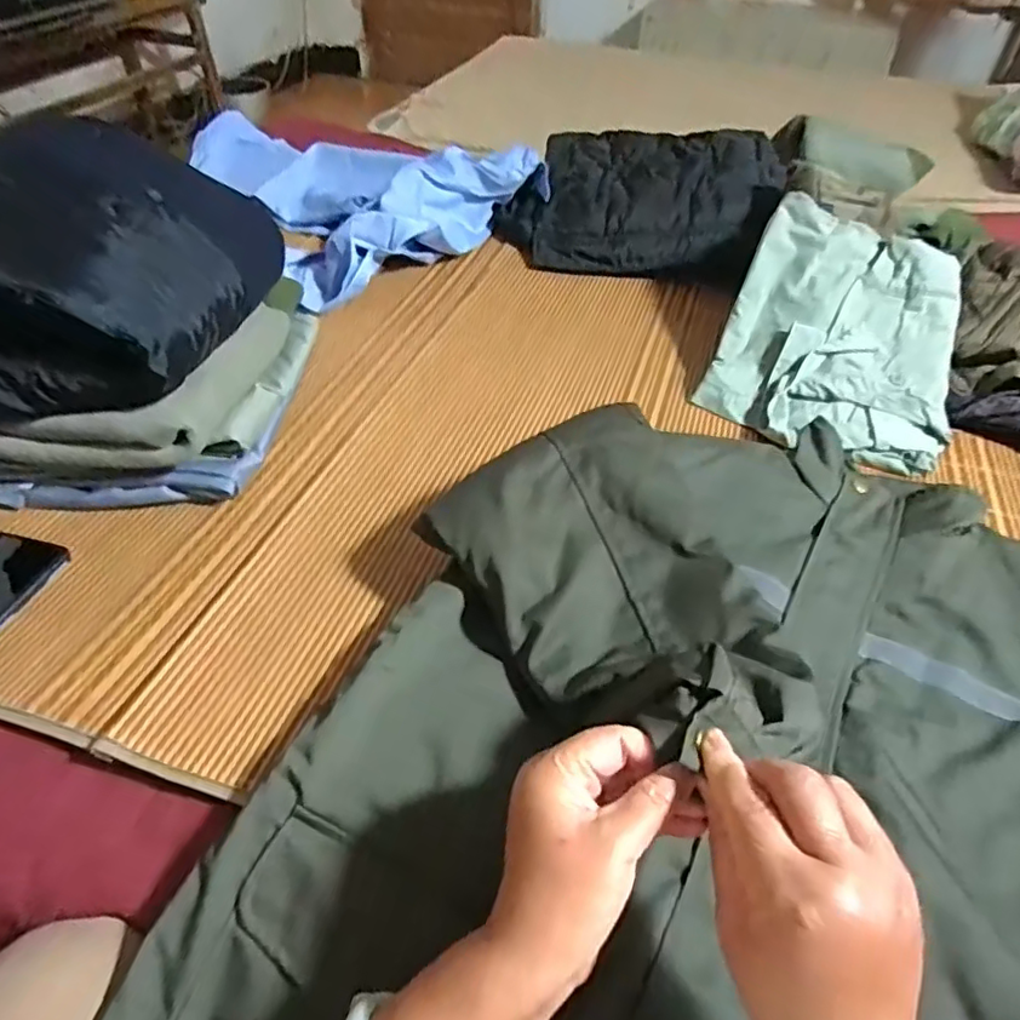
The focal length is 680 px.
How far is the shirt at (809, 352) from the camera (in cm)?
78.8
